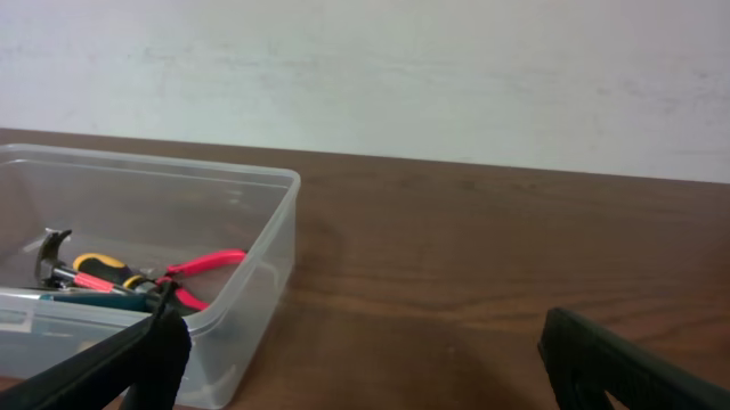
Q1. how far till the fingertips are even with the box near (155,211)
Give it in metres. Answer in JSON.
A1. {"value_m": 0.259}

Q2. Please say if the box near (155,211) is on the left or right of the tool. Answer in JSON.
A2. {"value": "left"}

